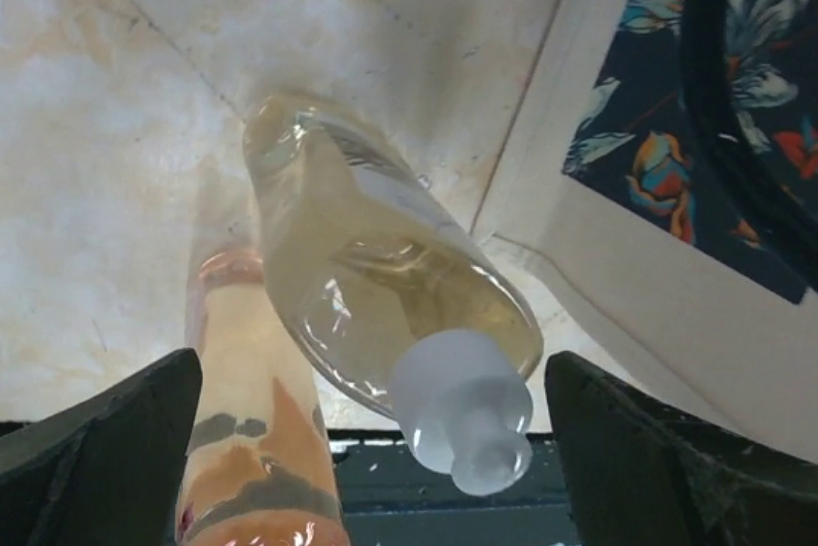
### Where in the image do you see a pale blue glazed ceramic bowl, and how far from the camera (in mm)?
no pale blue glazed ceramic bowl in this image

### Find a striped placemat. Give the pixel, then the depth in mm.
not visible

### At which pixel can you see an orange bottle, and how far away, in mm?
256,505, 162 millimeters

